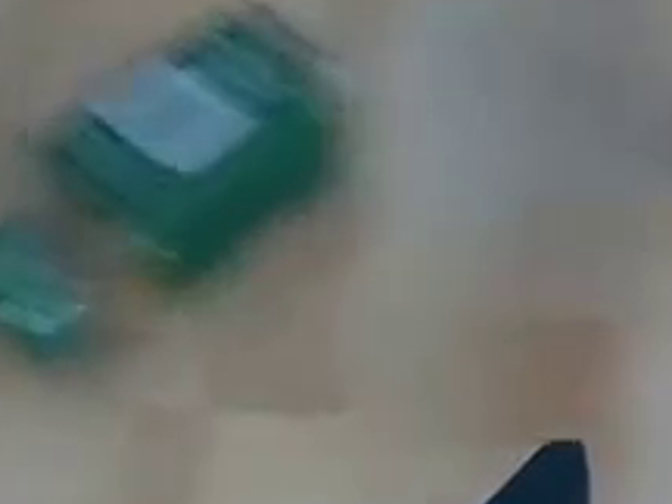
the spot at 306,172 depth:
11.6 in
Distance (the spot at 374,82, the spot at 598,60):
2.9 in
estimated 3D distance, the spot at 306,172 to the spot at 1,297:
3.4 in
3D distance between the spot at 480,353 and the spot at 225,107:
3.7 in
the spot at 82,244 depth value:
12.0 in
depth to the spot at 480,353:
10.7 in
